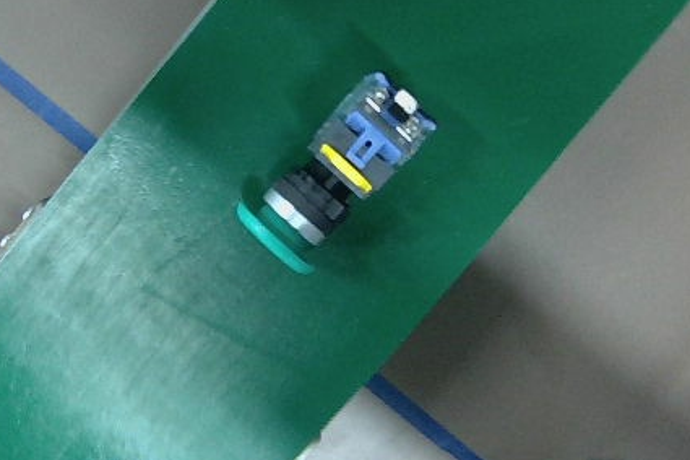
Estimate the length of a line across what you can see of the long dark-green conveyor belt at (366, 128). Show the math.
Physical span ≈ 14.6 cm
Opposite edges: (214, 3), (491, 232)
Span in the image = √((491 − 214)² + (232 − 3)²) = 359 px
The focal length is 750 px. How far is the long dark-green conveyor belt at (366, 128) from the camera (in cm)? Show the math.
Depth = focal length × physical span / span in the image = 750 × 14.6 / 359 = 30.5 cm
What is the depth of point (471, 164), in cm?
31.0
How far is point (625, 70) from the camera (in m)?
0.31
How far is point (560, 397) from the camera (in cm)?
40.4
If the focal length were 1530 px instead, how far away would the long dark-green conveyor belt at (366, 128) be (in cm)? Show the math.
Depth = focal length × physical span / span in the image = 1530 × 14.6 / 359 = 62.2 cm
